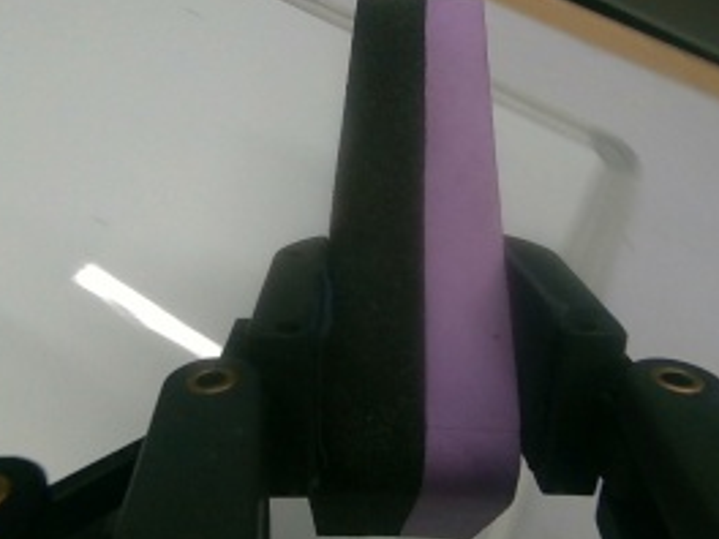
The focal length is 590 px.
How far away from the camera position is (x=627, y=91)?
0.344m

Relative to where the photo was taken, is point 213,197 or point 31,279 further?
point 213,197

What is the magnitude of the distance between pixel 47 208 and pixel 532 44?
28.5cm

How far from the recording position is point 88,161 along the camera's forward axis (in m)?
0.220

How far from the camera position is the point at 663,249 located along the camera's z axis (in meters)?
0.262

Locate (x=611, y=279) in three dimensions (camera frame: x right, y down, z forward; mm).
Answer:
(104, 4, 244)

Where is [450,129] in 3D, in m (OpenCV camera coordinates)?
(0.016, -0.024, 0.103)

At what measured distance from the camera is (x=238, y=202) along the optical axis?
0.223 m

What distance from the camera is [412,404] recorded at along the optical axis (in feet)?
0.250

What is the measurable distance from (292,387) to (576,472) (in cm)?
3.8

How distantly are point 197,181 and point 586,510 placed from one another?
175mm

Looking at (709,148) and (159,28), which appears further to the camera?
(709,148)

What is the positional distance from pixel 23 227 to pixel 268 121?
0.106 m

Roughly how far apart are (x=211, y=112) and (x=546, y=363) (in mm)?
212

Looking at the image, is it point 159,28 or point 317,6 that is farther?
point 317,6

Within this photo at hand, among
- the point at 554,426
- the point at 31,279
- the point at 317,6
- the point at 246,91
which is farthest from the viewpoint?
the point at 317,6

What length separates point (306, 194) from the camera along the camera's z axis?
0.232 meters

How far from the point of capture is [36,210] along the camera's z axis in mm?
202

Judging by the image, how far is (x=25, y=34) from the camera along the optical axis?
0.852 ft

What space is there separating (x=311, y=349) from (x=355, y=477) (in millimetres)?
17

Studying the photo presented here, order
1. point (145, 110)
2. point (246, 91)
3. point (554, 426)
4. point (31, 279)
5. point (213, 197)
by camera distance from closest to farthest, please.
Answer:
point (554, 426), point (31, 279), point (213, 197), point (145, 110), point (246, 91)

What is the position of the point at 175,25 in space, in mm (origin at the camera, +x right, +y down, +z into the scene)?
(-89, -117, 284)

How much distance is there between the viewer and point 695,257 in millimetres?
263
